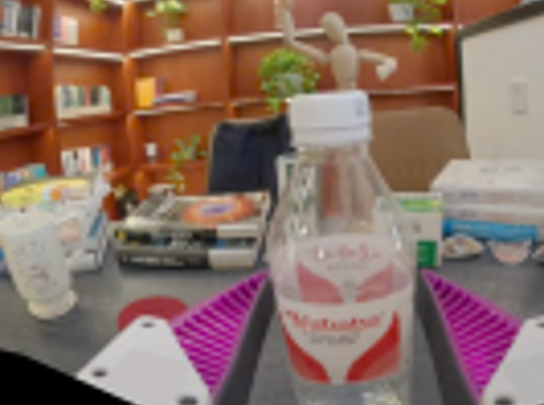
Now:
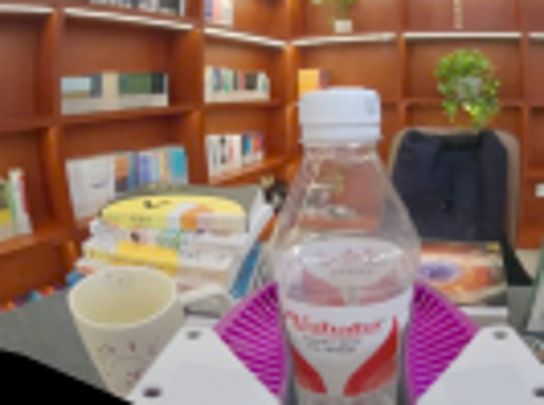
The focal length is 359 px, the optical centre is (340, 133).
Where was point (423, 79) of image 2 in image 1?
[248, 79]
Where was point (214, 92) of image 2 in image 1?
[65, 108]
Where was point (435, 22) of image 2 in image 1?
[258, 25]
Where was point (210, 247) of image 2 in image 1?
[68, 208]
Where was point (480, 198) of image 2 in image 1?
hidden
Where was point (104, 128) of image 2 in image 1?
out of view
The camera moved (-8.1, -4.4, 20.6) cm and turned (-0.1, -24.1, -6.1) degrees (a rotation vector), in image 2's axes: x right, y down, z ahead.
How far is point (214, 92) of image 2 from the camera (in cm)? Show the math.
Same point in image 1: (65, 108)
Lens distortion: too large to triangulate
Depth by eye ≈ 196.9 cm
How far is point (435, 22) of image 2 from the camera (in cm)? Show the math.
Same point in image 1: (258, 25)
Lens distortion: too large to triangulate
Depth by eye ≈ 215.5 cm
